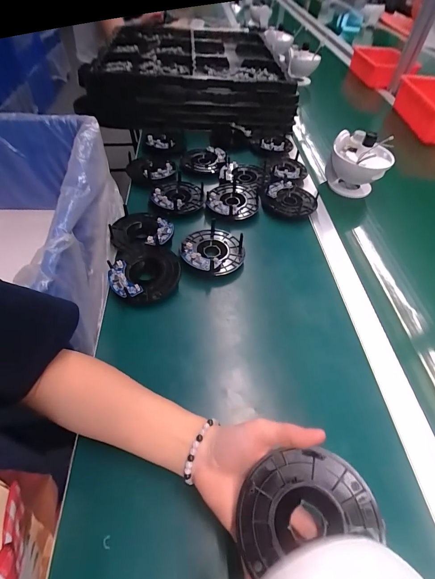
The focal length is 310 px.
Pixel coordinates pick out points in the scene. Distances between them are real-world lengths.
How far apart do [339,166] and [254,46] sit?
2.363 ft

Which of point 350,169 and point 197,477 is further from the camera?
point 350,169

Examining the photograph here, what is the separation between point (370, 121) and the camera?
117.5 cm

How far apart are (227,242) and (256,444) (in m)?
0.329

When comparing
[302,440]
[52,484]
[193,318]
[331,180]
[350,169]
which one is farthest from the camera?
[331,180]

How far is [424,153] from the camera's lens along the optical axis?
2.803 feet

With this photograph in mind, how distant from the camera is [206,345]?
0.407m

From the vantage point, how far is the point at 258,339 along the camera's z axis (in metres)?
0.413

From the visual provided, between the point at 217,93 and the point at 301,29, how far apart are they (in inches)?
27.56

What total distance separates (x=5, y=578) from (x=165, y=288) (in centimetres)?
31.4

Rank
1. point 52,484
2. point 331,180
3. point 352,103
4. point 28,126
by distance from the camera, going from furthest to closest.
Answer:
point 352,103 → point 331,180 → point 28,126 → point 52,484

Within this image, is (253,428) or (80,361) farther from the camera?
(80,361)

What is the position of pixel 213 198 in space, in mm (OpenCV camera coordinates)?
(-7, -166, 564)

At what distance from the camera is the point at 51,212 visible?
63.3 cm

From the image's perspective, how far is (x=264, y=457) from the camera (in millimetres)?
249

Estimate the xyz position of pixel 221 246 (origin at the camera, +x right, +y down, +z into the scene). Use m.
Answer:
(0.007, -0.071, 0.503)

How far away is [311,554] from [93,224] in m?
0.399

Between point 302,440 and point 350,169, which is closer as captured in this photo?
point 302,440

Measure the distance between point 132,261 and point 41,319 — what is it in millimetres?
201

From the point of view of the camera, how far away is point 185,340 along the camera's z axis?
40.5cm

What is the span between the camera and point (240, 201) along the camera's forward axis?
1.920 feet

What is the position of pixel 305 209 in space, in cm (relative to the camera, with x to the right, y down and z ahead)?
(16.4, -14.8, 57.5)

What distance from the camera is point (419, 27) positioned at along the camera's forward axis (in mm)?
930
